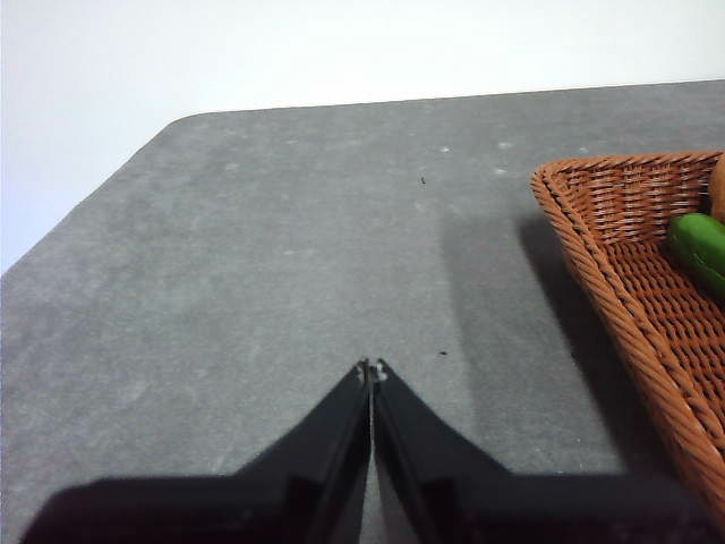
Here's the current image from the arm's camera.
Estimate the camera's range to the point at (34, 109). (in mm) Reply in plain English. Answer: The camera is 733 millimeters from the point at (34, 109).
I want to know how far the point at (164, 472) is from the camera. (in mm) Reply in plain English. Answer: 245 millimeters or so.
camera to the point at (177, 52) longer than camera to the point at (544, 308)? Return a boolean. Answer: true
